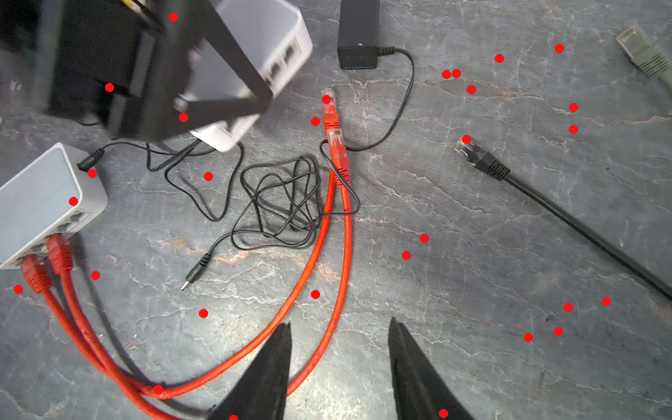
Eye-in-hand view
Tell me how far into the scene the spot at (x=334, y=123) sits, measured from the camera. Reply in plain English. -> 20.8 cm, roughly.
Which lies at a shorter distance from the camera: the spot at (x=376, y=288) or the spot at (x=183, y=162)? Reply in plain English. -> The spot at (x=376, y=288).
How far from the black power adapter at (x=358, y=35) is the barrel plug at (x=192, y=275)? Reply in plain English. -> Approximately 23.7 cm.
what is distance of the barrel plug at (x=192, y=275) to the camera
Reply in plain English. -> Somewhere near 20.0 cm.
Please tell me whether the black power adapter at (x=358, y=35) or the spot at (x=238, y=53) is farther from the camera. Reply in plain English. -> The black power adapter at (x=358, y=35) is deeper.
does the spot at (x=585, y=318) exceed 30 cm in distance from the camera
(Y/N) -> N
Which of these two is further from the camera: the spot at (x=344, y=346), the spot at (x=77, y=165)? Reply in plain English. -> I think the spot at (x=77, y=165).
